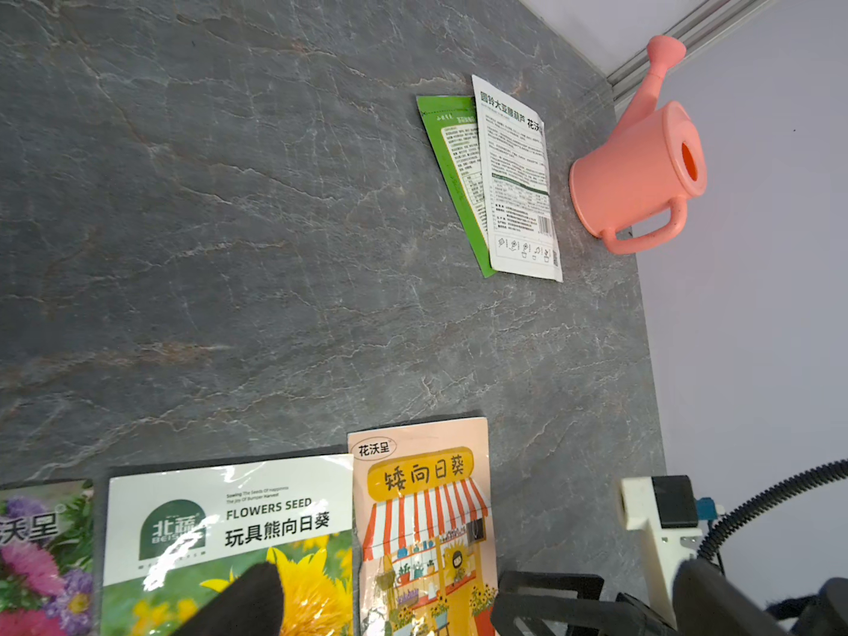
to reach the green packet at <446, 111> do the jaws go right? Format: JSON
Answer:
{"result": false}
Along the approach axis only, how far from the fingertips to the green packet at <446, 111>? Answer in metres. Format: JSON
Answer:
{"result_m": 0.34}
